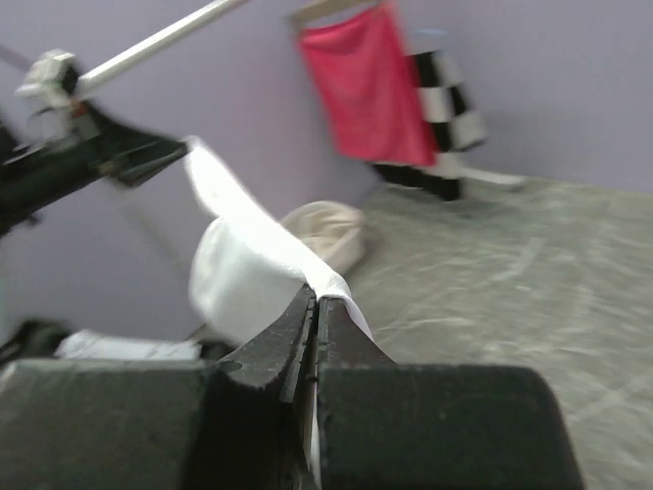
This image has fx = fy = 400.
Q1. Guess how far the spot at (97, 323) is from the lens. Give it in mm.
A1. The spot at (97, 323) sits about 825mm away.

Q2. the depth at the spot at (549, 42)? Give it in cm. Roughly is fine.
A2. Roughly 67cm.

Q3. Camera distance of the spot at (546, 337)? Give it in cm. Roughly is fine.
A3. Close to 58cm.

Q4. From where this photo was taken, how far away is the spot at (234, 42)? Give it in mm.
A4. 831mm or so.

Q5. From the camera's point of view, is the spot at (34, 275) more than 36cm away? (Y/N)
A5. Y

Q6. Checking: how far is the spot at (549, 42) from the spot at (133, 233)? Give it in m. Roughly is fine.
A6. Close to 0.85m.

